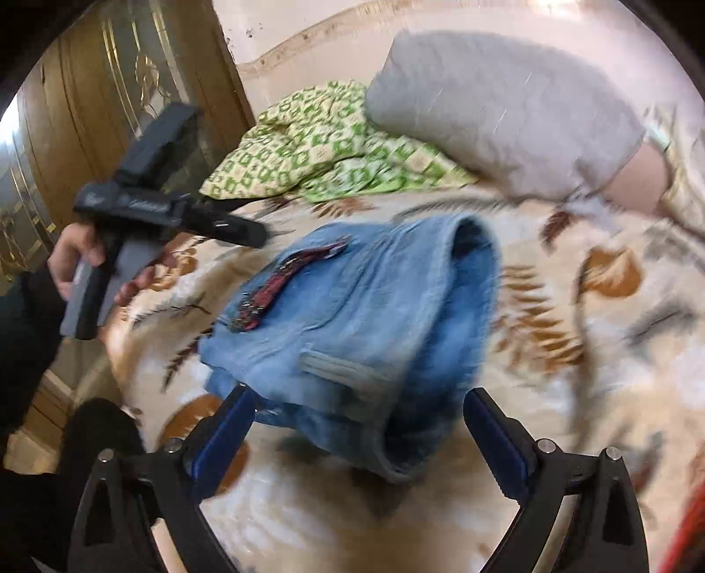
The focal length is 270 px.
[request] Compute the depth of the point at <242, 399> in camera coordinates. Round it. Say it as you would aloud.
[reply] Four inches
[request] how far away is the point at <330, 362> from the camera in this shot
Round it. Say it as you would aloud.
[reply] Six inches
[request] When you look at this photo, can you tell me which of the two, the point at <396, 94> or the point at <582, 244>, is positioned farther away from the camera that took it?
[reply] The point at <396, 94>
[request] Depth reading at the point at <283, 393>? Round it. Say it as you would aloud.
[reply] Six inches
